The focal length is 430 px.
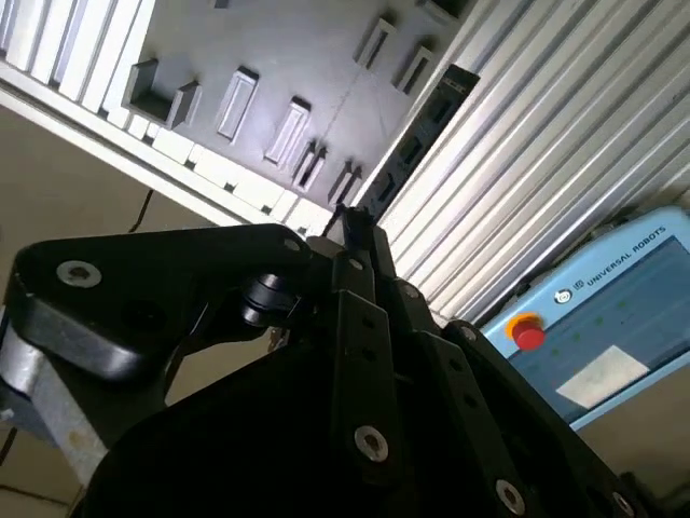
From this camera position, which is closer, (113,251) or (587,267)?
(113,251)

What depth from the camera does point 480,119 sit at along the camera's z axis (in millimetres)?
366

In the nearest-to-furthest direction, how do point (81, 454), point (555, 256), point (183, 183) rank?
point (81, 454) < point (183, 183) < point (555, 256)

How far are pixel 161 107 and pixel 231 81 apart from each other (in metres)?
0.059

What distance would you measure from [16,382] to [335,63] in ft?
1.048

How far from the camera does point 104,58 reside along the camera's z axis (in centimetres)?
33.7

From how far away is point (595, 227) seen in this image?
41.8 cm

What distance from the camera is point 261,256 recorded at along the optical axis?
0.328 feet

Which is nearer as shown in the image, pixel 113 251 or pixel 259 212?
pixel 113 251

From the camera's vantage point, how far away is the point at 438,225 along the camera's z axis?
1.368 feet

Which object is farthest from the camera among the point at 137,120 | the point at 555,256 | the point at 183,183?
the point at 555,256

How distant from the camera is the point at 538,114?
1.195ft

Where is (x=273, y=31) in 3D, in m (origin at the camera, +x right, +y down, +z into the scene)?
(-0.054, -0.172, 0.322)

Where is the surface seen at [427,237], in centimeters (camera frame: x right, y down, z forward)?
(8.3, -2.0, 42.4)

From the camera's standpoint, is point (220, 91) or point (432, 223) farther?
point (432, 223)

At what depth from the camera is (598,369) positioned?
474 millimetres

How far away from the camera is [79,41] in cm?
33.0

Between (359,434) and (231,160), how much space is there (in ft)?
1.133

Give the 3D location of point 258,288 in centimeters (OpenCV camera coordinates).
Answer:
(-2.1, 0.7, 10.3)

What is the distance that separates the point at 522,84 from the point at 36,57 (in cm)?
39.4

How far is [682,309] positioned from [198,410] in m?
0.523

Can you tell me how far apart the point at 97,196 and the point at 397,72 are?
29.5cm

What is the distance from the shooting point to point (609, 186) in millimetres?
398
